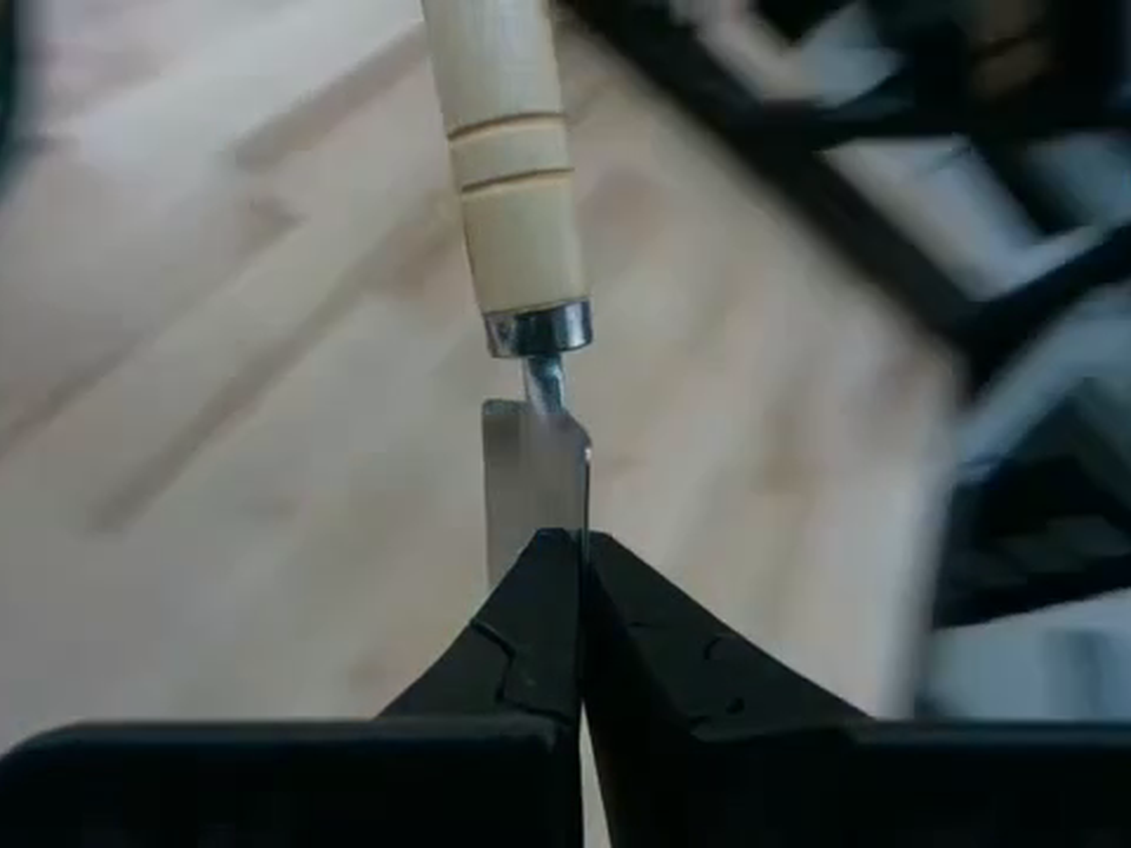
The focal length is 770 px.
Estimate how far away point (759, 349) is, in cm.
47.7
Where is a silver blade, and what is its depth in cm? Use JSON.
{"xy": [538, 446], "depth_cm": 11.9}
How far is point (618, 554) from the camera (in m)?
0.10
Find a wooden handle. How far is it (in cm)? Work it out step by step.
Location: (507, 161)
Edges: (452, 159), (566, 140)
Size in the image = √((566 - 452)² + (159 - 140)²) = 116 px
True size ≈ 1.6 cm
Distance from the camera = focal length × true size / size in the image = 770 × 1.6 / 116 = 10.6 cm
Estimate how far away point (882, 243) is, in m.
0.53
